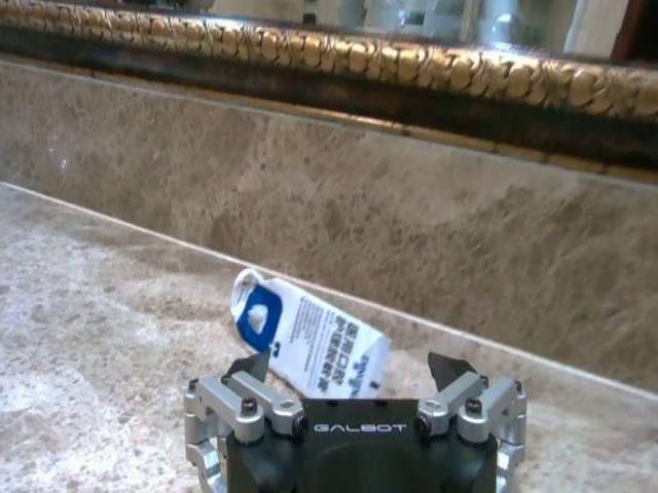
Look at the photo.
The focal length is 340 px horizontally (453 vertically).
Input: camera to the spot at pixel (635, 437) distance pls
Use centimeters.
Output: 23.5 cm
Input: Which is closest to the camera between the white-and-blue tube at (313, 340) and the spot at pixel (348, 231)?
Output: the white-and-blue tube at (313, 340)
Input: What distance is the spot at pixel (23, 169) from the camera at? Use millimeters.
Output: 442 mm
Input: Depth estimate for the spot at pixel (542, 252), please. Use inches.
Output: 10.6 in
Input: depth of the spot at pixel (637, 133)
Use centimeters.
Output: 22.8 cm
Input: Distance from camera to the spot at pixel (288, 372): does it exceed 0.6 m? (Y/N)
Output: N
